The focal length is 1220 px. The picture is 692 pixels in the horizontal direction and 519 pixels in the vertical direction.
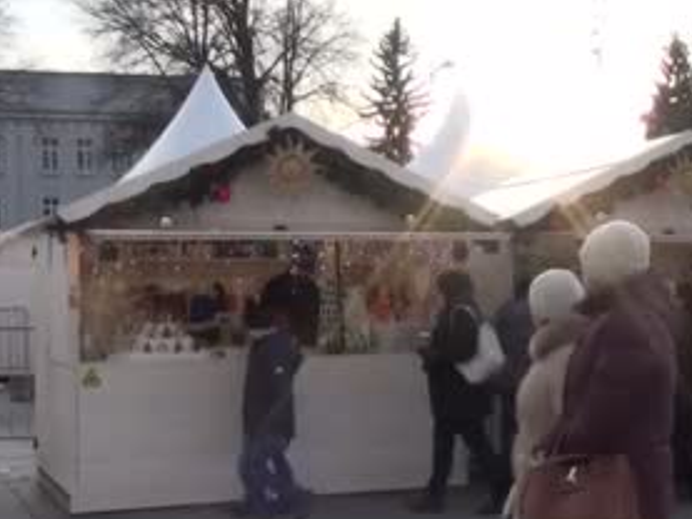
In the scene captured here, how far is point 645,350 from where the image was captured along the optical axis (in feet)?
12.9

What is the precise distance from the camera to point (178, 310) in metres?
10.2

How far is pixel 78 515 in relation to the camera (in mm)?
9196

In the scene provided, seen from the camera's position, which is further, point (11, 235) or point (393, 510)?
point (11, 235)

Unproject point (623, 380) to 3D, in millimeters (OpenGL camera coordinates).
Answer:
(888, -388, -3874)

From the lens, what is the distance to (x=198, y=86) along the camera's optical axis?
17.6 m

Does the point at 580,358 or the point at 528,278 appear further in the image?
the point at 528,278

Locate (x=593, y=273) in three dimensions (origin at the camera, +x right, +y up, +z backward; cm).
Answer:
(85, -5, -416)

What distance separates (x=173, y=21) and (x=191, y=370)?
2729 cm

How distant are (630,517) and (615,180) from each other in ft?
21.9

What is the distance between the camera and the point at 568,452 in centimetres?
395

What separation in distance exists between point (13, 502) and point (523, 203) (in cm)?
487

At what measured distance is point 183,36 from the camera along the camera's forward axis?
35402 mm

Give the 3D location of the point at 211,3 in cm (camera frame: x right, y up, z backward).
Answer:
(-379, 720, -3481)

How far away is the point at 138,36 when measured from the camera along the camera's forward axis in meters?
35.4

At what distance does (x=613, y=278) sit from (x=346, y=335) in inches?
243

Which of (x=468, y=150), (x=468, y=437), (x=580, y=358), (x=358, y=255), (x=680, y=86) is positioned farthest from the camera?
(x=680, y=86)

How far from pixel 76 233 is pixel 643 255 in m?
5.95

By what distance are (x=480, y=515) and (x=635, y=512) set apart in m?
5.18

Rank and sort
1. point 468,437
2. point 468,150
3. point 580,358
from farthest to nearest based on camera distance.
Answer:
point 468,150
point 468,437
point 580,358

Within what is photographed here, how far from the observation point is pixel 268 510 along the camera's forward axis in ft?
28.3

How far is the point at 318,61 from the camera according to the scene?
3603 cm

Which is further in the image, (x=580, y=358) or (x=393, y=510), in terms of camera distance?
(x=393, y=510)
